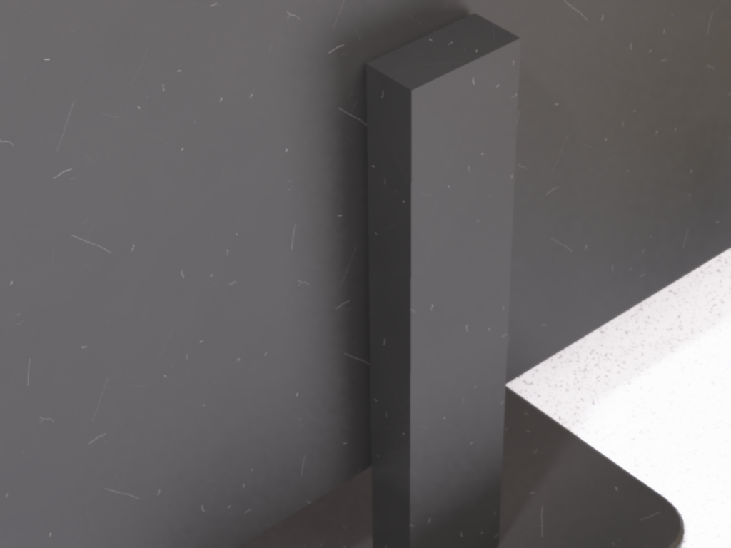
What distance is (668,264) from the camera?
93.2cm

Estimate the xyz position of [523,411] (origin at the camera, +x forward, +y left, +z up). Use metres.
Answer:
(0.968, -0.079, -0.068)

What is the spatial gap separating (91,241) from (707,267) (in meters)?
0.50

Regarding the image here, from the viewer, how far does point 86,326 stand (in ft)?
2.25

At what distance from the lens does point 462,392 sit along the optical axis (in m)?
0.81

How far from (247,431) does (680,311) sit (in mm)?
350

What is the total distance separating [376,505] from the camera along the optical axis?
2.796 ft

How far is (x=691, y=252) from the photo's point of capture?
94.2cm

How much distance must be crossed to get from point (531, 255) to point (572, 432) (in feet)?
0.46

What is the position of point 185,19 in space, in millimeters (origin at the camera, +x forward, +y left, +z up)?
(648, 60, 85)

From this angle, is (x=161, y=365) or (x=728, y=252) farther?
(x=728, y=252)

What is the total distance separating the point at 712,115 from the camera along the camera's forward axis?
896 millimetres

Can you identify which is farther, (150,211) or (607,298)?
(607,298)

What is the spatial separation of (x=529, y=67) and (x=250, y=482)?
203 millimetres

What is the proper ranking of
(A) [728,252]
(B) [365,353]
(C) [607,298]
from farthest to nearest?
1. (A) [728,252]
2. (C) [607,298]
3. (B) [365,353]

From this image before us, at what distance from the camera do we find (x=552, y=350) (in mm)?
898

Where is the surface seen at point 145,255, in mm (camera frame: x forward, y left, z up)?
(688, 78, 6)

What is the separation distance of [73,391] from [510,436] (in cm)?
31.4

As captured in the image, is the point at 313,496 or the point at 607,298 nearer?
the point at 313,496

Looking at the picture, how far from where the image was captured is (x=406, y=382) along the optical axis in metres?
0.79

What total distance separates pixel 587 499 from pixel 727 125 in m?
0.19

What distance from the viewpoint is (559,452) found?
944 millimetres

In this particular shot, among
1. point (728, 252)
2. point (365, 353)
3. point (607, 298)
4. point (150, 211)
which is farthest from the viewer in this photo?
point (728, 252)
